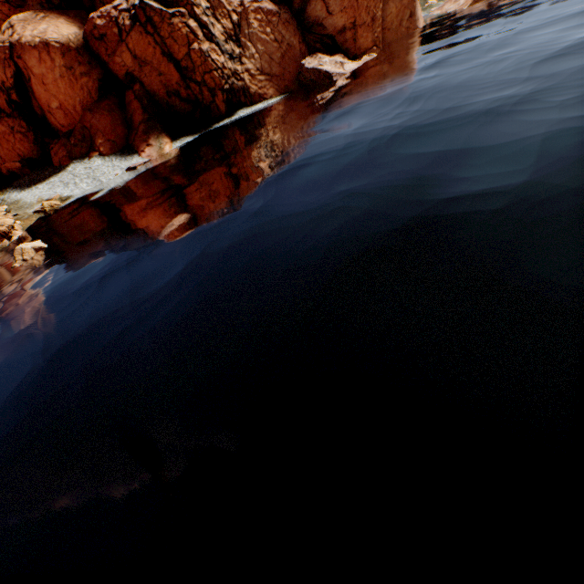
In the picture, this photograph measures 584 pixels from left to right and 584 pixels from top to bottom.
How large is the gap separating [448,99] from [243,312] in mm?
18845

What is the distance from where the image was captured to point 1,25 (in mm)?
39562

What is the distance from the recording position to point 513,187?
32.1 feet

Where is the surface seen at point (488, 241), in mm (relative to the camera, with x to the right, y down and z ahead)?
(5630, -1450, 8359)

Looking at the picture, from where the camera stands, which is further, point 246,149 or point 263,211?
point 246,149

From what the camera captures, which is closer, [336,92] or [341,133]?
[341,133]

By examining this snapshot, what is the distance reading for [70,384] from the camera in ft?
31.2

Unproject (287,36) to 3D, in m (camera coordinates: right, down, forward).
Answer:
(-0.53, -32.87, 37.50)

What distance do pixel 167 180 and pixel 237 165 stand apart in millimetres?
7461

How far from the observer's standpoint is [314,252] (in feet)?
35.0

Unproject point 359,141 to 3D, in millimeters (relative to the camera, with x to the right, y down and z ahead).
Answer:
(3994, -8940, 17391)

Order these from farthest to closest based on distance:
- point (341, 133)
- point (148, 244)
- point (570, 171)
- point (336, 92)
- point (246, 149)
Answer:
point (336, 92) → point (246, 149) → point (341, 133) → point (148, 244) → point (570, 171)

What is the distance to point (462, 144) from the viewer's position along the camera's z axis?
13.2 metres

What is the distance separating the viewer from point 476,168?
11.4 m

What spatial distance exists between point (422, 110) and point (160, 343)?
19744mm

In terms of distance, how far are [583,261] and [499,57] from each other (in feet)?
74.7

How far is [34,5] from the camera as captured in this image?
39.4 metres

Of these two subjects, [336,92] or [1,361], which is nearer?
[1,361]

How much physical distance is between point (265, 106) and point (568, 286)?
39777mm

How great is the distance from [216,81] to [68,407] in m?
40.3

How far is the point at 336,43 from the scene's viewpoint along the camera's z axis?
132 ft

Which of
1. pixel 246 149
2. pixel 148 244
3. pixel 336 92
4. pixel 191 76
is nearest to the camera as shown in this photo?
pixel 148 244

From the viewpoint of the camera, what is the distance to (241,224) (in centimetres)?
1432
